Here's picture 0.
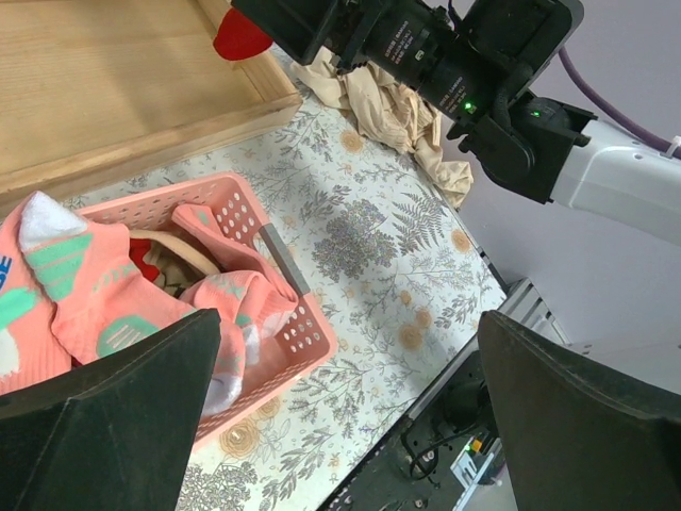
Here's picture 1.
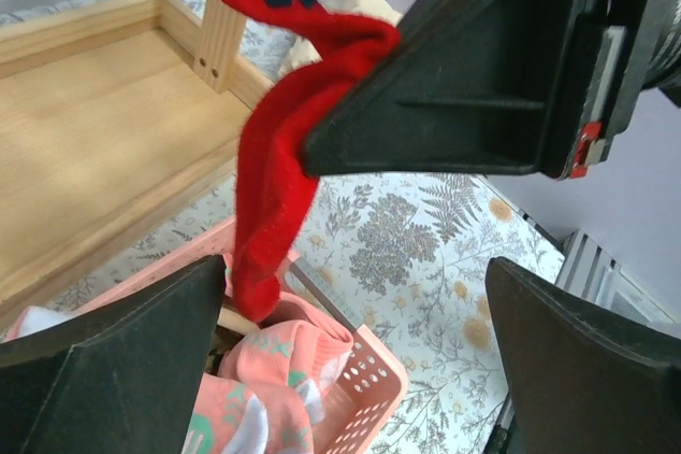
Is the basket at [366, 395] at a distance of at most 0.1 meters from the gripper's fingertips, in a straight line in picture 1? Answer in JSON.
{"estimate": false}
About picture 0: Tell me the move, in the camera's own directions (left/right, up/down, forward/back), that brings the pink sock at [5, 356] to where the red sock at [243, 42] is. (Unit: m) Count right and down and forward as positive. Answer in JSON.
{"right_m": 0.148, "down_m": -0.258, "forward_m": 0.079}
